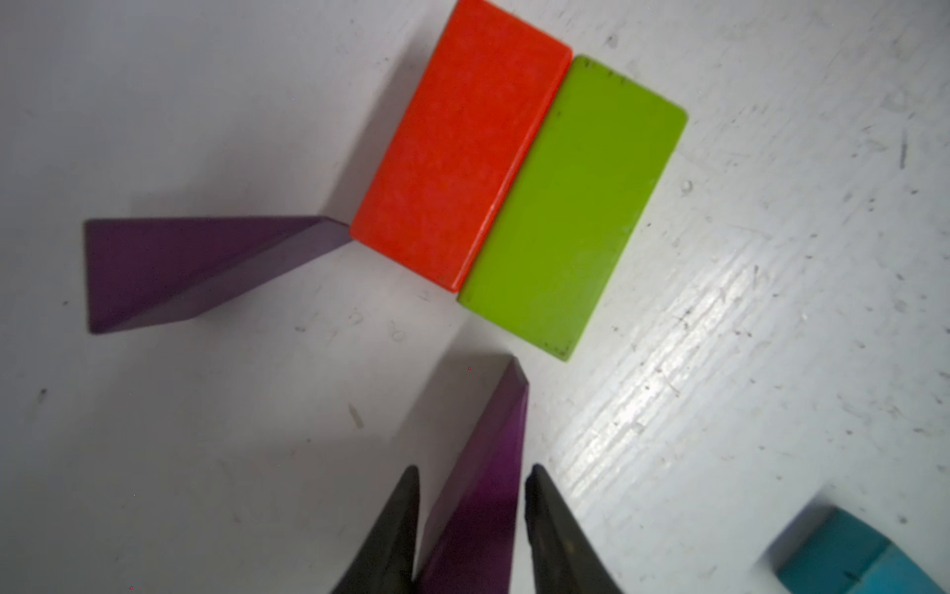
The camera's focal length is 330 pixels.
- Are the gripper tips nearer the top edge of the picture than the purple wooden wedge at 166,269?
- No.
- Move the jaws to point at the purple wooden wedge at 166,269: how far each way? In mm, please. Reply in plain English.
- Aiming the tool tip at the purple wooden wedge at 166,269 without moving forward requires 73 millimetres left and 56 millimetres up.
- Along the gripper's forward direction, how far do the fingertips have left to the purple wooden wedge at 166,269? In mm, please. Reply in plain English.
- The gripper's remaining advance to be level with the purple wooden wedge at 166,269 is 11 millimetres.
